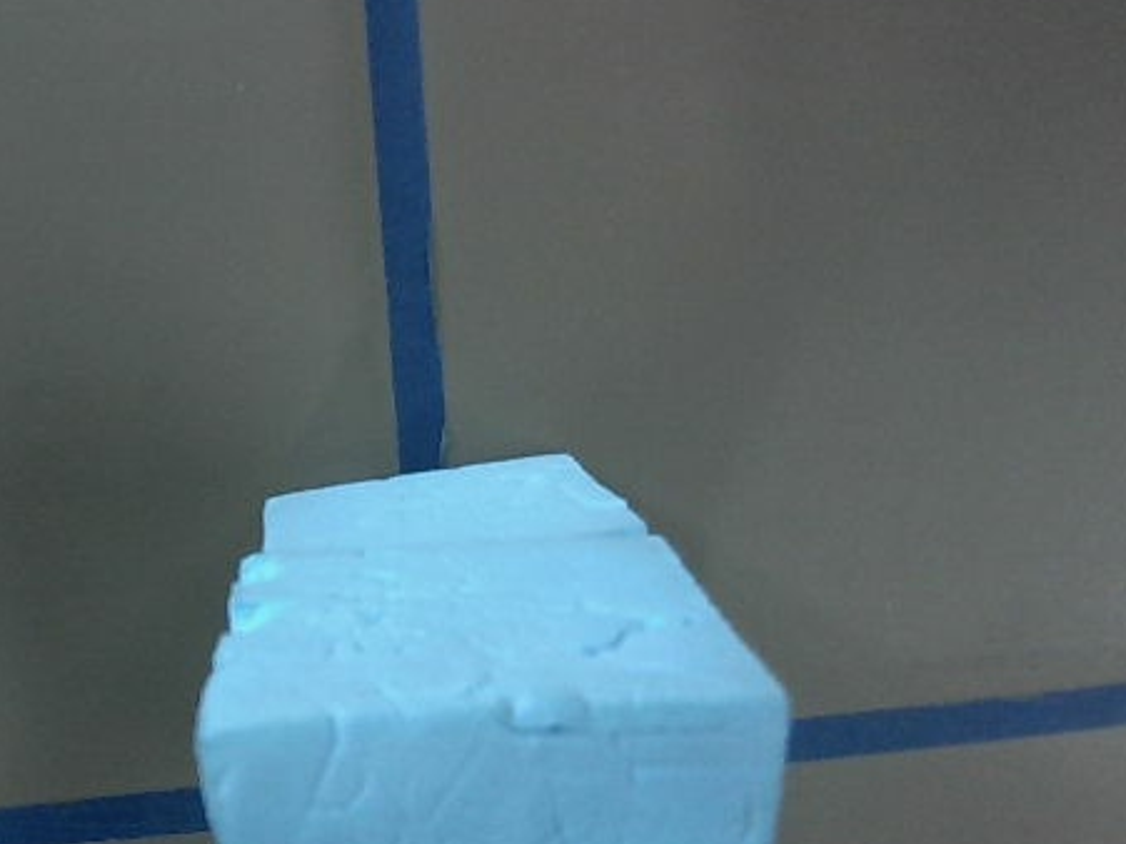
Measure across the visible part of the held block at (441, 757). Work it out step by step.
True span ≈ 6.3 cm
Endpoints: (198, 757), (785, 757)
Span in pixels = 785 − 198 = 587 px
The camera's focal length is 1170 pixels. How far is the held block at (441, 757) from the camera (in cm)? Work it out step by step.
Distance from the camera = focal length × true span / span in pixels = 1170 × 6.3 / 587 = 12.6 cm
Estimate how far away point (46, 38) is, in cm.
21.1
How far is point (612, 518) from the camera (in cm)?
20.9
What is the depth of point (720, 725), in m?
0.125
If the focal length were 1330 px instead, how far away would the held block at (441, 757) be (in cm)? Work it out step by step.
Distance from the camera = focal length × true span / span in pixels = 1330 × 6.3 / 587 = 14.3 cm
